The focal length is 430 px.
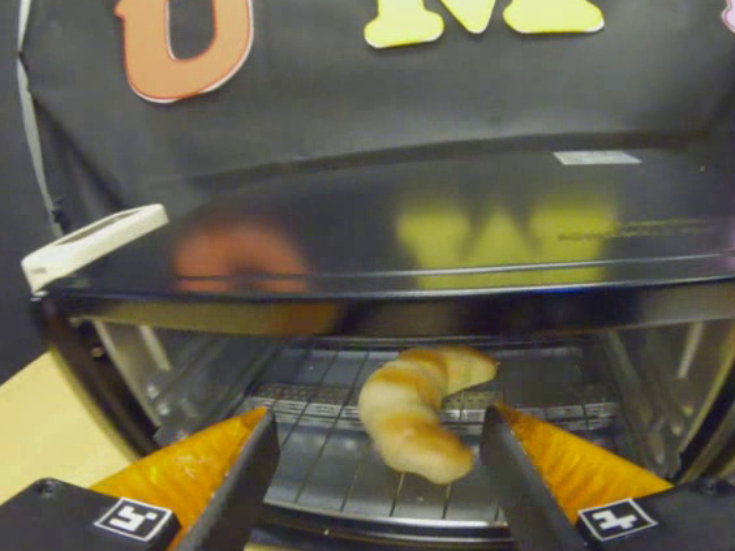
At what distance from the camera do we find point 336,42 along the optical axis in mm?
521

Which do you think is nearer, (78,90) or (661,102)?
(661,102)

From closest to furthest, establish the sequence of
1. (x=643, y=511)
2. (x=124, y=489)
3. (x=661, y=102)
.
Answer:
(x=643, y=511)
(x=124, y=489)
(x=661, y=102)

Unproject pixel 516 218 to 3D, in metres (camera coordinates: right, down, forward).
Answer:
(0.056, -0.024, 0.149)

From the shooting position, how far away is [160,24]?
53.3 cm

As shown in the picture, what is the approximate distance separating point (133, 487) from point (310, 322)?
0.247 ft

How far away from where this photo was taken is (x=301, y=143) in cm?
58.2

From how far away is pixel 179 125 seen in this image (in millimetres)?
598

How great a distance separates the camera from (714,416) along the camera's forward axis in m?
0.106

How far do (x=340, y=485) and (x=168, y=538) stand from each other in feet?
0.571

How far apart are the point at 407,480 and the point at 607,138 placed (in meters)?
0.531

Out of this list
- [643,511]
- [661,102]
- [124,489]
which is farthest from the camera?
[661,102]

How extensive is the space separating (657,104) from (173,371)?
2.118ft

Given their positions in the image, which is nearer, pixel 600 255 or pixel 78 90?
pixel 600 255

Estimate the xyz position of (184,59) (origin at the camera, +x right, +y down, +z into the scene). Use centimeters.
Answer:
(-30.6, -39.8, 55.4)

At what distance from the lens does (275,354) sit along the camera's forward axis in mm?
303

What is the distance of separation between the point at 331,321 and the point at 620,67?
592 millimetres

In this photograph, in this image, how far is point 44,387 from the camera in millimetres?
370

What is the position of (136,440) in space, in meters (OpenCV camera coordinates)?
(-0.118, 0.097, 0.174)

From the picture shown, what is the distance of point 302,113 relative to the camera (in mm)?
566

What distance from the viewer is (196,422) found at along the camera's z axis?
0.702 feet

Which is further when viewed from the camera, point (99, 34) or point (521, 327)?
point (99, 34)

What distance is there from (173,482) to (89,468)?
27.5cm
